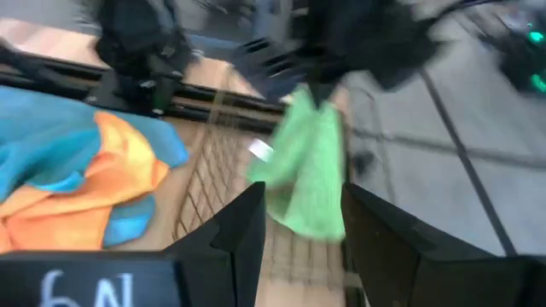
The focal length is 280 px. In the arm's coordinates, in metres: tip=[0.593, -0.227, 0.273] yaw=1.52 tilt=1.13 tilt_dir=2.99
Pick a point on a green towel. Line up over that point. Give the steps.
Green towel: at (311, 174)
Where the gripper would land: below the image
Offset right in the image: about 0.061 m
Offset up in the image: about 0.127 m
Image right, in the arm's axes = (cos(yaw), sin(yaw)) = (cos(1.52), sin(1.52)) = (0.051, 0.999)
Image up, in the arm's axes = (-sin(yaw), cos(yaw)) = (-0.999, 0.051)
Move = offset right * image right + offset up * image up = 0.061 * (0.051, 0.999) + 0.127 * (-0.999, 0.051) = (-0.124, 0.067) m
Target = tip + move = (0.593, -0.227) + (-0.124, 0.067) = (0.469, -0.160) m
Length of the move = sqrt((-0.124)^2 + 0.067^2) = 0.141 m
Lined up to begin with (within 0.02 m)? 0.141 >= 0.02, so no
